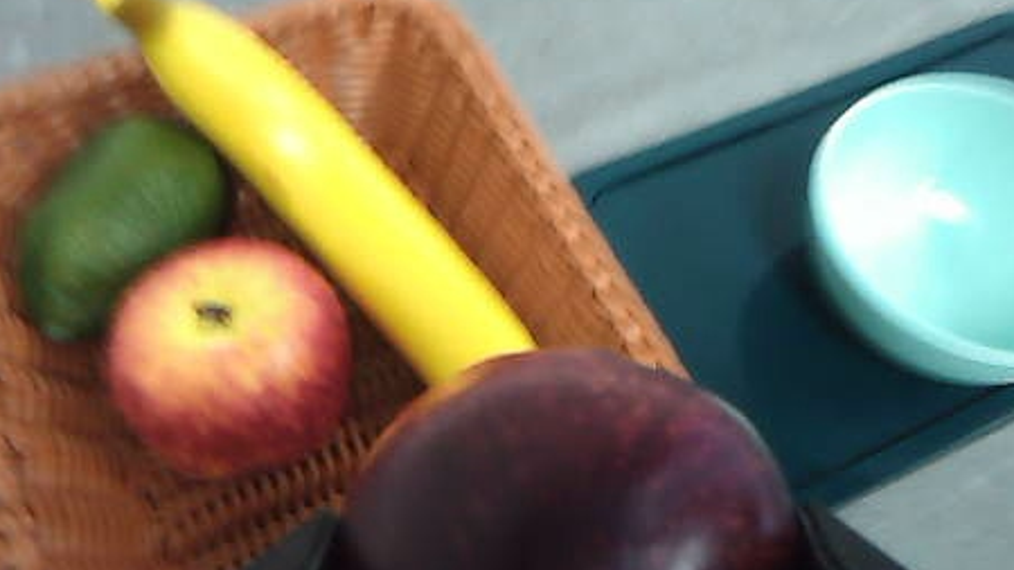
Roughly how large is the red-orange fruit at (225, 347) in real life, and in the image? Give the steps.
Physical span ≈ 6.9 cm
Endpoints: (200, 246), (255, 468)
Apparent span = √((255 − 200)² + (468 − 246)²) = 229 px
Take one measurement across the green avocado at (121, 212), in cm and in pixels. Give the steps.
Physical span ≈ 7.5 cm
Endpoints: (22, 296), (205, 142)
Apparent span = √((205 − 22)² + (296 − 142)²) = 239 px
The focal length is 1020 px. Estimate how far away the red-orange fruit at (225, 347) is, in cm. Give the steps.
Depth = focal length × physical span ÷ apparent span = 1020 × 6.9 ÷ 229 = 30.7 cm
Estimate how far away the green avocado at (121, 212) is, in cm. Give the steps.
Depth = focal length × physical span ÷ apparent span = 1020 × 7.5 ÷ 239 = 32.0 cm
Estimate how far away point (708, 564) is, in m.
0.095
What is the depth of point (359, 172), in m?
0.346
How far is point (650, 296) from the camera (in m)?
0.395
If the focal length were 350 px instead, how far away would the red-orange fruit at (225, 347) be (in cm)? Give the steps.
Depth = focal length × physical span ÷ apparent span = 350 × 6.9 ÷ 229 = 10.5 cm
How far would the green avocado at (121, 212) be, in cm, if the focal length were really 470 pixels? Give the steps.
Depth = focal length × physical span ÷ apparent span = 470 × 7.5 ÷ 239 = 14.7 cm
